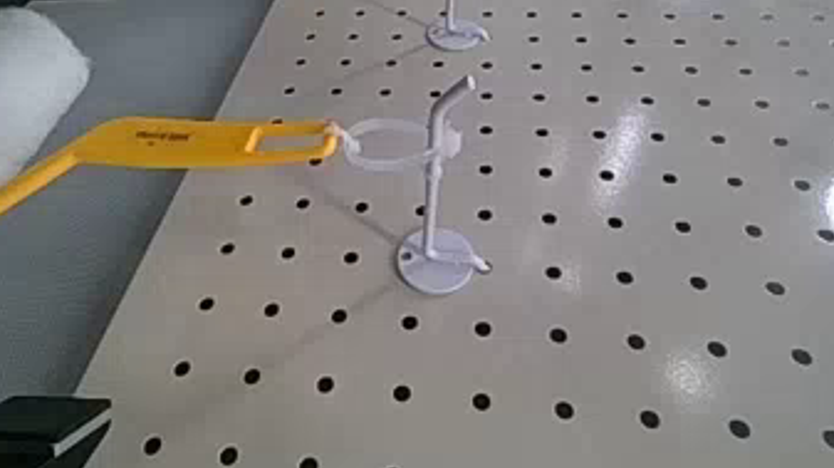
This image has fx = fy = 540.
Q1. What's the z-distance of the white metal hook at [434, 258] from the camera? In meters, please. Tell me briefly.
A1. Maybe 0.229 metres.

